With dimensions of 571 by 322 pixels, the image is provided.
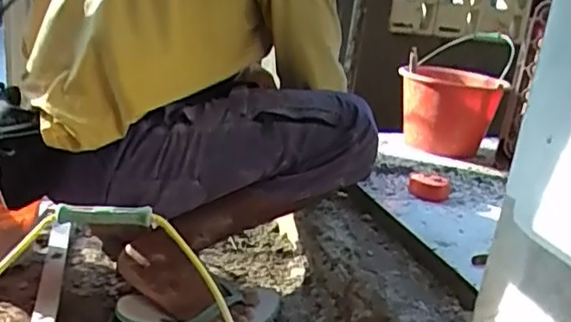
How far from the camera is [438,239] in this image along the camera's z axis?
1.02 m

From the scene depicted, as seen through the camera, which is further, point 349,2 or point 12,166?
point 349,2

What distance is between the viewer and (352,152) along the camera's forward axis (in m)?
0.85

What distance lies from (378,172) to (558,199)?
81.2 centimetres

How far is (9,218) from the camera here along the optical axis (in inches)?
38.92

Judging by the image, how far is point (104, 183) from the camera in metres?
0.84

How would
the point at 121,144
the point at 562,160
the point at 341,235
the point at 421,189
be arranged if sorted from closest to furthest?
1. the point at 562,160
2. the point at 121,144
3. the point at 341,235
4. the point at 421,189

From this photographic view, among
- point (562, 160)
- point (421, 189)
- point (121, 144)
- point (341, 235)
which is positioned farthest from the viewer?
point (421, 189)

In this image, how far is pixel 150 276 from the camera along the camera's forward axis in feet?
3.18

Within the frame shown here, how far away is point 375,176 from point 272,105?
1.678ft

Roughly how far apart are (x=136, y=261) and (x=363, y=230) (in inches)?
16.96

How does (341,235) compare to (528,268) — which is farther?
(341,235)

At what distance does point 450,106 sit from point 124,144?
0.96 metres

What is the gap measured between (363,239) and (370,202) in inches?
3.98

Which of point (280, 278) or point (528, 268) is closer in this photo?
point (528, 268)

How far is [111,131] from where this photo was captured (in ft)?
2.68

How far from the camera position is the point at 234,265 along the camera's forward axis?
1.21 metres

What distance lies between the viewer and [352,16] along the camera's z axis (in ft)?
4.42

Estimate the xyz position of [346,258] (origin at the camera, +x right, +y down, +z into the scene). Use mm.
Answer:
(108, 172, 1050)

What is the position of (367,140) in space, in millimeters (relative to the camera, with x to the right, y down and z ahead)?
(118, -29, 859)

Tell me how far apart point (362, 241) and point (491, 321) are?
478 mm

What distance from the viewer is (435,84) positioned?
1539 mm

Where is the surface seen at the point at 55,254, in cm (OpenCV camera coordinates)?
(-43.4, 17.6, 112.2)
